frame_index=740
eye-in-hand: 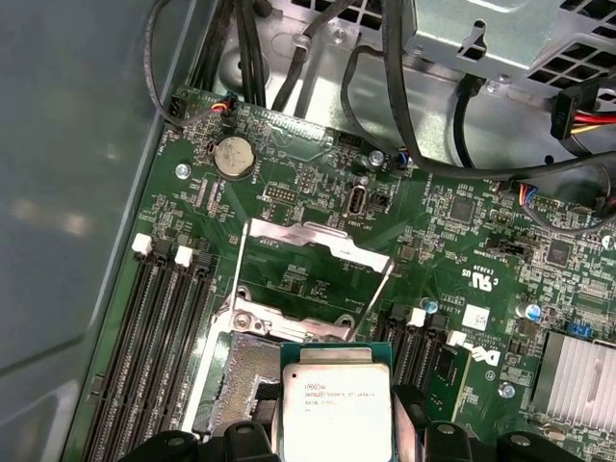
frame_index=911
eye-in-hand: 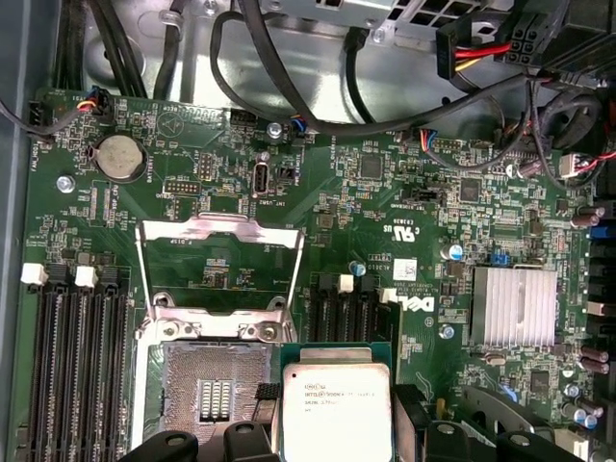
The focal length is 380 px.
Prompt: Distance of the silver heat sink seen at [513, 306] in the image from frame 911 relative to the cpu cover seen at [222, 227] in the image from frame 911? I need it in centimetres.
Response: Roughly 15.8cm in a straight line.

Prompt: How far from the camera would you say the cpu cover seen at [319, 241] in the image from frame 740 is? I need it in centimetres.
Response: Depth: 19.6cm.

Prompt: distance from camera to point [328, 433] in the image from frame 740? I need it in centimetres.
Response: Roughly 13.5cm from the viewpoint.

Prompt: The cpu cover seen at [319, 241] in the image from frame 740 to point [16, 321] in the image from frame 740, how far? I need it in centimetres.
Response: The distance is about 12.8cm.

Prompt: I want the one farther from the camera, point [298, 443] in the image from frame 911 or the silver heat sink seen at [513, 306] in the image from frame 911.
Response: The silver heat sink seen at [513, 306] in the image from frame 911 is more distant.

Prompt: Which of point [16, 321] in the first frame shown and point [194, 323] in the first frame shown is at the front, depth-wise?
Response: Point [16, 321] in the first frame shown sits closer.

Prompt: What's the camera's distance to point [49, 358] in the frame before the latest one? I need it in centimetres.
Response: The depth is 15.6cm.

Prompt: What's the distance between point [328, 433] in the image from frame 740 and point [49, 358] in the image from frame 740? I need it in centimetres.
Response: About 11.8cm, straight-line.

